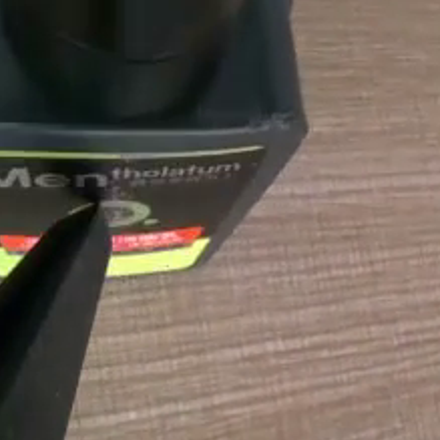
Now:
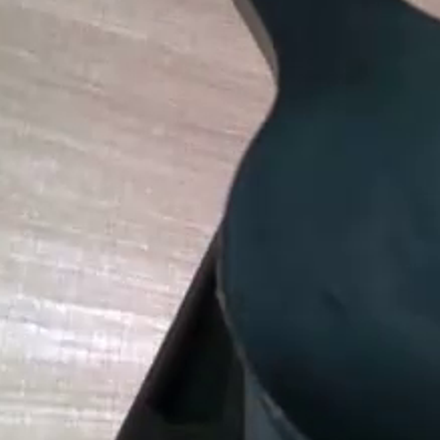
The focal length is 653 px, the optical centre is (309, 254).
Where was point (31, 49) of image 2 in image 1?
out of view
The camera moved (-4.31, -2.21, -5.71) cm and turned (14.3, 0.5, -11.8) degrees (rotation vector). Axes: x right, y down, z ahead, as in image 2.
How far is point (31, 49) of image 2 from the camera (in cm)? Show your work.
Same point in image 1: out of view, so can't triangulate
Estimated depth: about 25.7 cm
